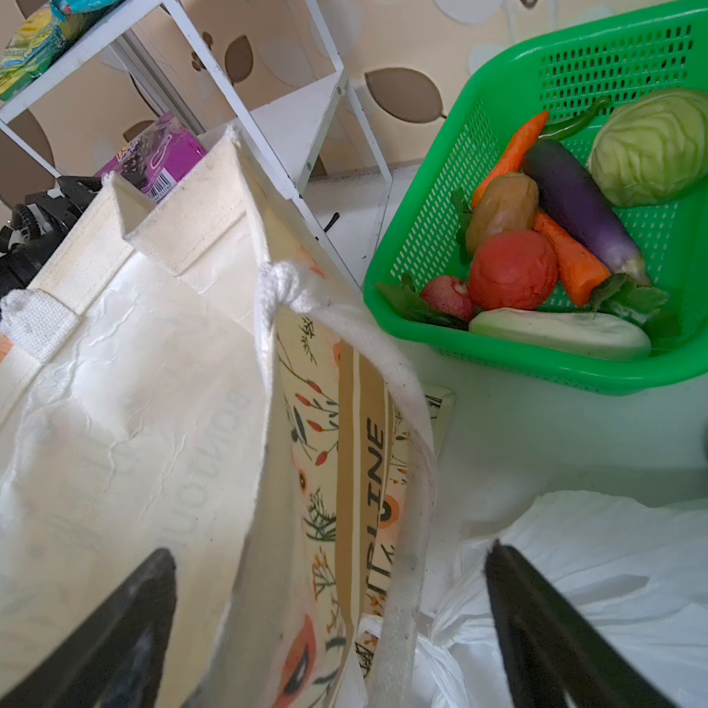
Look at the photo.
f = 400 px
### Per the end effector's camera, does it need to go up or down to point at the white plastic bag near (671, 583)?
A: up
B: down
B

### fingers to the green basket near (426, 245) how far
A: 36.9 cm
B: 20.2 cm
A

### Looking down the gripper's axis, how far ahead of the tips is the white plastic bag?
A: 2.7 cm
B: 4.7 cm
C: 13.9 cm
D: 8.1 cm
D

